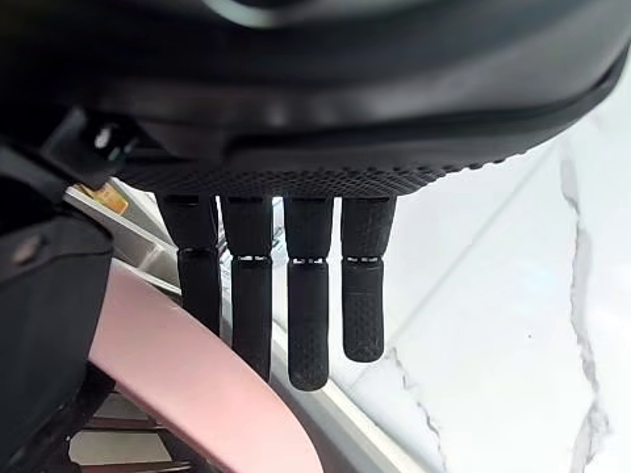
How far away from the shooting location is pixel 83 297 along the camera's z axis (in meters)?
0.070

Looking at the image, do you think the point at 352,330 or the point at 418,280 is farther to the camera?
the point at 418,280

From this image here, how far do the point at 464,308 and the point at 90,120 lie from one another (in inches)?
14.76

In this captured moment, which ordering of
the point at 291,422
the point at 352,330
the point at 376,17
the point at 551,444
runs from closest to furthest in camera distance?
the point at 376,17, the point at 291,422, the point at 352,330, the point at 551,444

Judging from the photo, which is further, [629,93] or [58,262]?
[629,93]

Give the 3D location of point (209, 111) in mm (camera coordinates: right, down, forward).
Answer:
(-16, -19, 58)

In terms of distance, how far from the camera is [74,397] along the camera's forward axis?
0.076 m

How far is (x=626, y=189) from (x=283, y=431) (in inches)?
15.26

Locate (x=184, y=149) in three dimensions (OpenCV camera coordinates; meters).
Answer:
(-0.022, -0.015, 0.067)

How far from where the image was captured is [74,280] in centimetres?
6.6

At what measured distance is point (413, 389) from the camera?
37.1 centimetres

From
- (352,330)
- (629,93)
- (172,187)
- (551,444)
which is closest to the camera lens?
(172,187)

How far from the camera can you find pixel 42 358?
0.066m

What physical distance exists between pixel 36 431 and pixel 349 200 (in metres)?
0.080

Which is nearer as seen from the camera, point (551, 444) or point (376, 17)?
point (376, 17)

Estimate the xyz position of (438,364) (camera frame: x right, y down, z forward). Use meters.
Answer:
(0.113, 0.119, 0.370)

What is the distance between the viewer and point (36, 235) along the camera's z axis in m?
0.055

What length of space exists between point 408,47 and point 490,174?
402 millimetres

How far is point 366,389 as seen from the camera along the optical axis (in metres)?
0.388

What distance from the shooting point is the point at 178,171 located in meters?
0.074

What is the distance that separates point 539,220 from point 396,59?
1.253 feet

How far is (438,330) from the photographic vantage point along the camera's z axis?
0.381m
